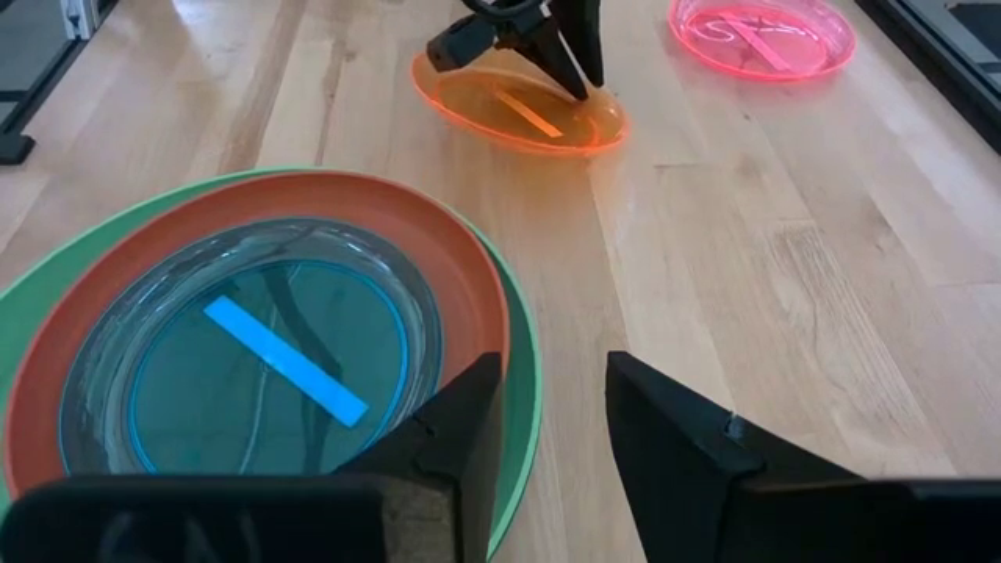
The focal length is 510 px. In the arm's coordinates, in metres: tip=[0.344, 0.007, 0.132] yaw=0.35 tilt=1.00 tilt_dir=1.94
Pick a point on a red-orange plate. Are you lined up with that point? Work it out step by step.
Red-orange plate: at (410, 235)
Where the gripper would land if it went straight down: (533, 518)
Error right in the image ≈ -0.060 m
Error up in the image ≈ 0.121 m
Image right, in the arm's axes = (cos(yaw), sin(yaw)) = (cos(0.35), sin(0.35)) = (0.939, 0.343)
Image up, in the arm's axes = (-sin(yaw), cos(yaw)) = (-0.343, 0.939)
Move = error right * image right + error up * image up = -0.060 * (0.939, 0.343) + 0.121 * (-0.343, 0.939) = (-0.098, 0.093) m
New position = tip + move = (0.344, 0.007) + (-0.098, 0.093) = (0.246, 0.100) m
Distance to move = sqrt((-0.098)^2 + 0.093^2) = 0.135 m
Lined up (within 0.02 m)? 0.135 >= 0.02, so no
